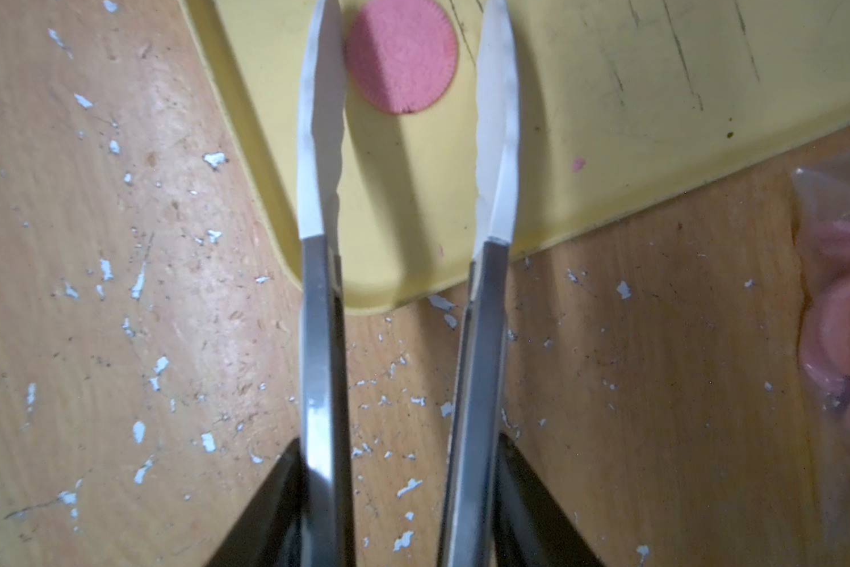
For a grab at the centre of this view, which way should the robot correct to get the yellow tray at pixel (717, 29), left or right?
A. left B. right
B
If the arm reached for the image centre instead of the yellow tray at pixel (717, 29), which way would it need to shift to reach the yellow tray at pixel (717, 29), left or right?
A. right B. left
A
